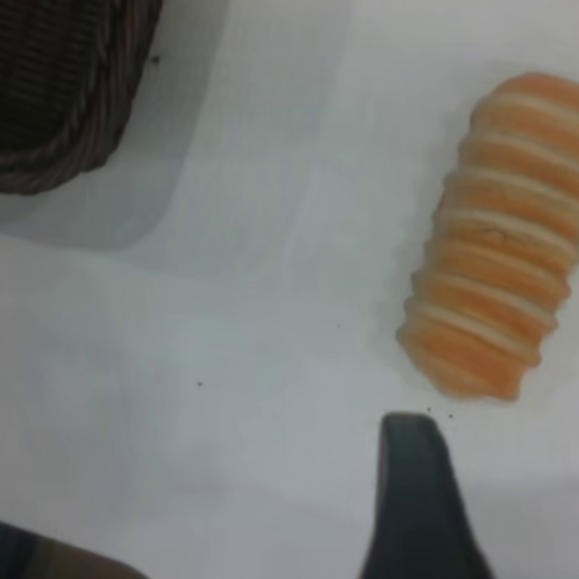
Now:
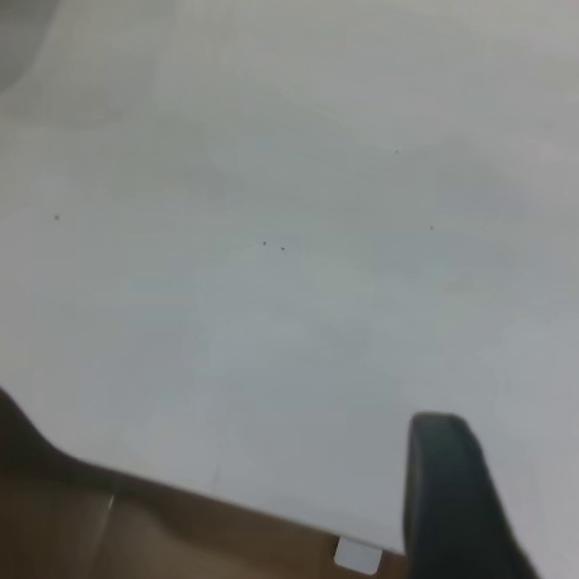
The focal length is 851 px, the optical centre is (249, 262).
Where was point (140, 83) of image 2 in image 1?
[281, 219]
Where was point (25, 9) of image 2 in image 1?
[158, 143]
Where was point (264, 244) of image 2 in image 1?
[428, 406]
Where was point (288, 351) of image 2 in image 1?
hidden
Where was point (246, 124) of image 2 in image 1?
[401, 260]
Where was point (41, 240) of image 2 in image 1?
[185, 406]
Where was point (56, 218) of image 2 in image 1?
[200, 380]
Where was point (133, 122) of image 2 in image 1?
[276, 266]
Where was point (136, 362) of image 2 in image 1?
[292, 547]
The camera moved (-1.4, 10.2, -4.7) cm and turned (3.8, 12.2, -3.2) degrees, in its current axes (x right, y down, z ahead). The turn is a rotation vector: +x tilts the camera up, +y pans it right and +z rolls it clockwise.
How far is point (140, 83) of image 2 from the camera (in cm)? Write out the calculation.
Match in image 1: (281, 219)
Lens distortion: small
With the camera's turn undone = (281, 219) rotated by (-3.8, -12.2, 3.2) degrees = (99, 272)
Shift in y = 272 - 83 = 189 px
Pixels from centre = 272 - 262 = 10 px
Depth = (focal length · move down - pixels from centre · move ahead) / shift = (851 · 10.2 - 10 · (-4.7)) / 189 = (8680.2 - (-47)) / 189 = 8727.2 / 189 = 46.2 cm
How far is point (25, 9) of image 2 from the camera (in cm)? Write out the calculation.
Match in image 1: (158, 143)
Lens distortion: small
With the camera's turn undone = (158, 143) rotated by (-3.8, -12.2, 3.2) degrees = (-25, 186)
Shift in y = 186 - 9 = 177 px
Pixels from centre = 186 - 262 = -76 px
Depth = (focal length · move down - pixels from centre · move ahead) / shift = (851 · 10.2 - (-76) · (-4.7)) / 177 = (8680.2 - 357.2) / 177 = 8323 / 177 = 47.0 cm
